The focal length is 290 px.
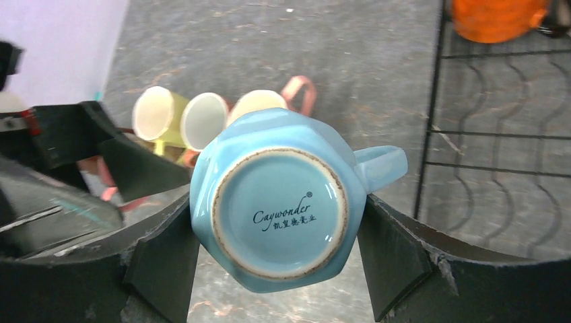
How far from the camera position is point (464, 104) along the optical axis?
13.53 inches

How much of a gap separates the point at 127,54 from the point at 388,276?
75.6cm

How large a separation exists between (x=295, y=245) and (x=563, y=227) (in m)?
0.311

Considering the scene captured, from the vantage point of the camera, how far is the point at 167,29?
0.618m

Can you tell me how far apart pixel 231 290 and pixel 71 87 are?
629 millimetres

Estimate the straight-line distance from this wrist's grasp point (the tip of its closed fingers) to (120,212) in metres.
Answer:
0.099

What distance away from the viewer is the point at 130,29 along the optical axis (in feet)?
2.233

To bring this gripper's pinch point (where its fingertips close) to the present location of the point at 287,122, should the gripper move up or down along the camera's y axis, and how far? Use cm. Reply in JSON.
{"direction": "up", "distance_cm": 3.2}

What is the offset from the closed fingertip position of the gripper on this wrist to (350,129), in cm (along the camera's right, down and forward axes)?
(9.4, -6.2, 25.4)

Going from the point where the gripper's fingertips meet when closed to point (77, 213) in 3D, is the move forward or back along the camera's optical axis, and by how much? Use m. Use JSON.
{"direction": "forward", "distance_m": 0.019}

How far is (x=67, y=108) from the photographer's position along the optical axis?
25.1 cm

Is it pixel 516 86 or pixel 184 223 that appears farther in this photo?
pixel 516 86

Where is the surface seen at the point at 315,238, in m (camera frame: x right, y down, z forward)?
(0.011, 0.027, 0.104)

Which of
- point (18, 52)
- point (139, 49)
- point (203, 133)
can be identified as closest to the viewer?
point (18, 52)

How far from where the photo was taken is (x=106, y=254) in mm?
69

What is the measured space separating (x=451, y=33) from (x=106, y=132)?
15.58 inches

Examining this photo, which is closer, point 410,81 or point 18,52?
point 18,52

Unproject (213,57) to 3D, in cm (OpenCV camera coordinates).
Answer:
(-13.3, -19.7, 54.5)

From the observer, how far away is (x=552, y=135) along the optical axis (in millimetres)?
286

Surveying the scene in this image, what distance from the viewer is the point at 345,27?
1.404ft

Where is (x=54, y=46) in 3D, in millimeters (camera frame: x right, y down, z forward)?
(-521, -263, 656)

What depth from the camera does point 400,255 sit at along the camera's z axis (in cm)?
8.7

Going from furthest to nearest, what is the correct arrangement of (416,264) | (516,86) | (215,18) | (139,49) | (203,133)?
(139,49) > (215,18) > (203,133) > (516,86) > (416,264)

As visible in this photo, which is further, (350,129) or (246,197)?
(350,129)

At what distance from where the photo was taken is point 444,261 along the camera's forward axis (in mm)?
64

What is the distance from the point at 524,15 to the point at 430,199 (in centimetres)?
20.4

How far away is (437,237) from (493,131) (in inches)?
12.41
